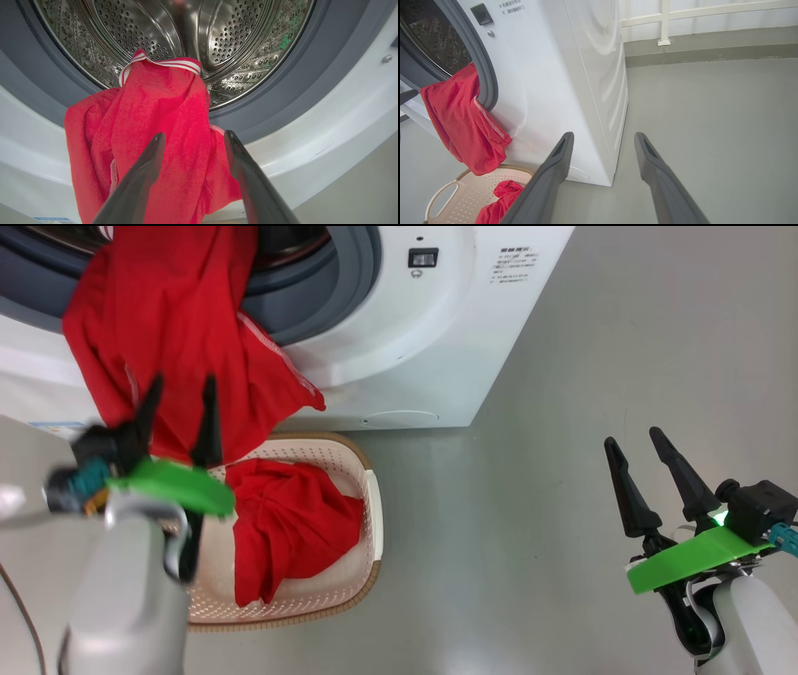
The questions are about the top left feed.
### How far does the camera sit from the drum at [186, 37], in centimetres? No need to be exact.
40 centimetres

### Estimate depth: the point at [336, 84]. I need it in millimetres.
139 millimetres

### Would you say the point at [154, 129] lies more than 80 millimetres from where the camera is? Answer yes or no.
yes

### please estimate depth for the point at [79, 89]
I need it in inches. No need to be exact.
6 inches

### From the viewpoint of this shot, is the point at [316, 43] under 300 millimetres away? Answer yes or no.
yes

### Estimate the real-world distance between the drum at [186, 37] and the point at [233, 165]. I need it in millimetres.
386 millimetres

